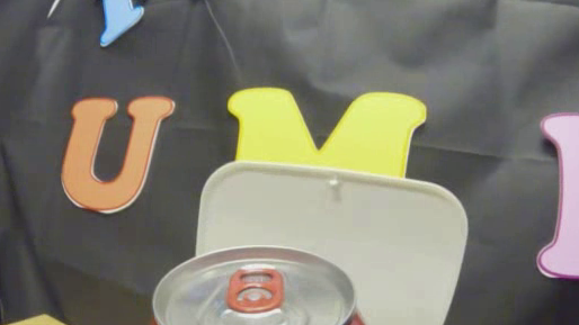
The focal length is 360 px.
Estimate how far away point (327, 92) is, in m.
0.597
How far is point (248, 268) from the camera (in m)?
0.107
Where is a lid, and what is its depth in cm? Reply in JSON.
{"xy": [249, 303], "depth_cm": 9.4}
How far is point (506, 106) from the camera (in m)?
0.478
